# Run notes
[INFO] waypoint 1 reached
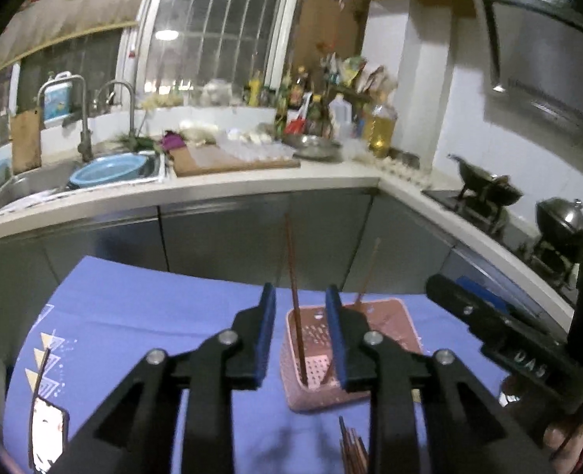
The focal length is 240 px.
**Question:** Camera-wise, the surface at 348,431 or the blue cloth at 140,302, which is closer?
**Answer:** surface at 348,431

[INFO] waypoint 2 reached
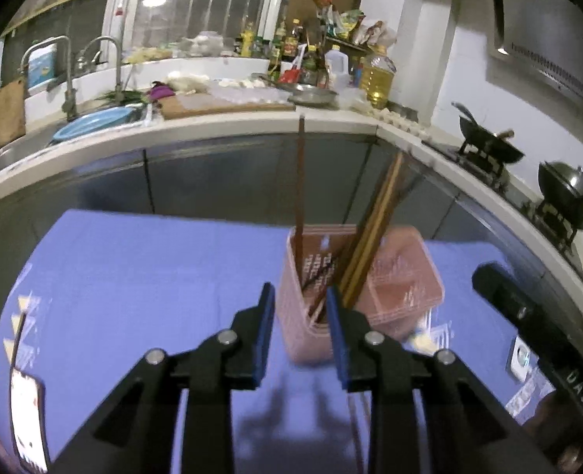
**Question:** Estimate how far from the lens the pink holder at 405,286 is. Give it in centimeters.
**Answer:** 25.2

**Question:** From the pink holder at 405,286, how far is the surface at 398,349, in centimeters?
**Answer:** 20.8

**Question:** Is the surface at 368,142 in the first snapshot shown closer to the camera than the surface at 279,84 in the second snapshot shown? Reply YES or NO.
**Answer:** NO

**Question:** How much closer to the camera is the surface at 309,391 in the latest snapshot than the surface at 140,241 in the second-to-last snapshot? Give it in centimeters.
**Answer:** 31.9

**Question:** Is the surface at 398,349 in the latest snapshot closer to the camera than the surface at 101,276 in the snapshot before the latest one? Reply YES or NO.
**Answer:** YES

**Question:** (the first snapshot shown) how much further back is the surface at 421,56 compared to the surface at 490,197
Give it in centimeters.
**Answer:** 24.4

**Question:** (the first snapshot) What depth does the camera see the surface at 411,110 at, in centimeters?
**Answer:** 105.3

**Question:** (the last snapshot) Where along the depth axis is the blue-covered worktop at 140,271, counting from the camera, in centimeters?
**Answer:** 29.2

